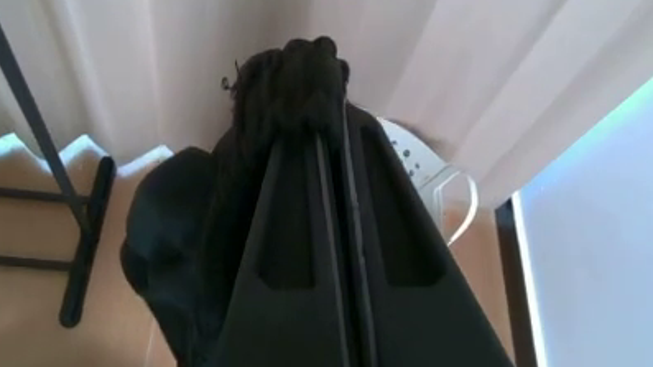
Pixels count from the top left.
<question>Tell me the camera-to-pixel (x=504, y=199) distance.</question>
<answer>140.9 cm.</answer>
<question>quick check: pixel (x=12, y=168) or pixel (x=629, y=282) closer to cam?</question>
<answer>Pixel (x=629, y=282).</answer>
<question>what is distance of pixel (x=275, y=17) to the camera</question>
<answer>89.3 cm.</answer>
